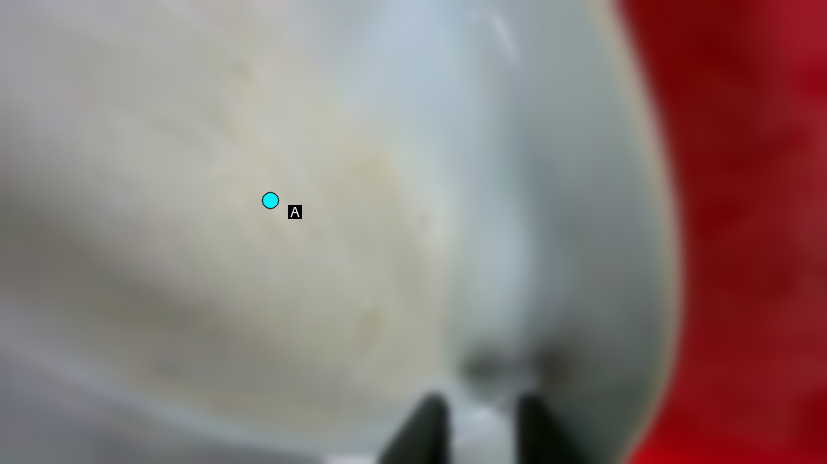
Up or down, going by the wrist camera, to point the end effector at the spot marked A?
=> In the wrist camera image, pointing straight at the spot marked A requires the gripper to move up.
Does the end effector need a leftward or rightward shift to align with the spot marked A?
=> With the gripper as reference, the spot marked A sits to the left.
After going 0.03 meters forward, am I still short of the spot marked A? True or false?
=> false
